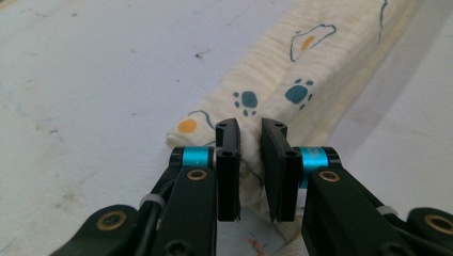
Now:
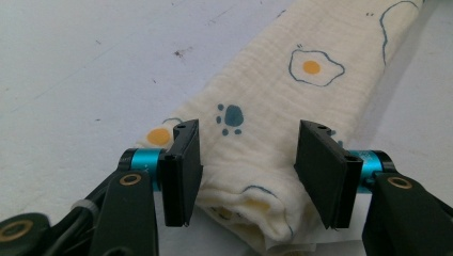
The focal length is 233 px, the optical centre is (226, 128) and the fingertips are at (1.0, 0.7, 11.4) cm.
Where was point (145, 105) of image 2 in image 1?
[171, 100]
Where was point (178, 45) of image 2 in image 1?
[198, 48]
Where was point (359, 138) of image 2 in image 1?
[361, 121]
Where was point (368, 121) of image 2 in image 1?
[370, 105]
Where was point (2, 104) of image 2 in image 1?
[65, 105]
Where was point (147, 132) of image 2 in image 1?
[177, 124]
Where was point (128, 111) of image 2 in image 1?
[158, 106]
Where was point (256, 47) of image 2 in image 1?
[261, 43]
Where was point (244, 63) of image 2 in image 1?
[250, 58]
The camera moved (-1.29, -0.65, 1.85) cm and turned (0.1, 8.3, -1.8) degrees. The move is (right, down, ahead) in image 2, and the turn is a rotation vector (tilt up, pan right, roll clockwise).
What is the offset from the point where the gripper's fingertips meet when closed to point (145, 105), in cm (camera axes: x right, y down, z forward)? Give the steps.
Match in image 1: (171, 100)
Lens distortion: small
With the camera's turn undone = (171, 100) rotated by (-0.1, -8.3, 1.8) degrees = (135, 97)
Shift in x = 135 - 145 = -10 px
Pixels from centre = 135 - 226 = -91 px
Depth = (focal length · move right - pixels from centre · move ahead) / shift = (233 · (-1.29) - (-91) · 1.85) / (-10) = (-300.57 - (-168.35)) / (-10) = -132.22 / (-10) = 13.2 cm
Right of the camera = (x - centre x) · depth / focal length = (145 - 226) · 13.2 / 233 = -4.6 cm
Down from the camera = (y - centre y) · depth / focal length = (105 - 128) · 13.2 / 233 = -1.3 cm
From the fingertips = (right, down, depth) - fingertips = (-4.6, -1.3, 13.2) - (1.0, 0.7, 11.4) = (-5.6, -2.0, 1.8) cm
Would the fingertips close on that exact spot? no
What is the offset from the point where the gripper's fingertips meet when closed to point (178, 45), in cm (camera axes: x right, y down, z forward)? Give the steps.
Match in image 1: (198, 48)
Lens distortion: small, but there's too little parallax to triangulate reliably
Estimated depth ≈ 16.1 cm
Right of the camera = (x - centre x) · depth / focal length = (178 - 226) · 16.1 / 233 = -3.3 cm
Down from the camera = (y - centre y) · depth / focal length = (45 - 128) · 16.1 / 233 = -5.7 cm
From the fingertips = (right, down, depth) - fingertips = (-3.3, -5.7, 16.1) - (1.0, 0.7, 11.4) = (-4.3, -6.4, 4.7) cm
Would the fingertips close on that exact spot? no
